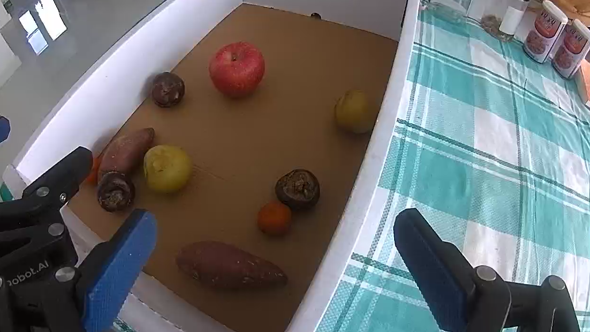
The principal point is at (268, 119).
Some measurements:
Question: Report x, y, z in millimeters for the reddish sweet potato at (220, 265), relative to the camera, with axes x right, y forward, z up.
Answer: [-45, 224, -115]

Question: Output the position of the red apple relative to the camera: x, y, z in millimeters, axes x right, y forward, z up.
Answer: [-42, 319, 67]

